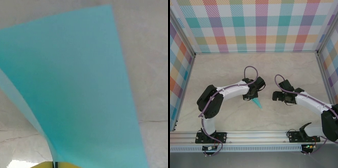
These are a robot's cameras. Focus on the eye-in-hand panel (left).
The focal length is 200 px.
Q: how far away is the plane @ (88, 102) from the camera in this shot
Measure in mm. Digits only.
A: 127
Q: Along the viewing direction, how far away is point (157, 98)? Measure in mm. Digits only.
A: 130
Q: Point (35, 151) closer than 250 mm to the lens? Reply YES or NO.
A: YES
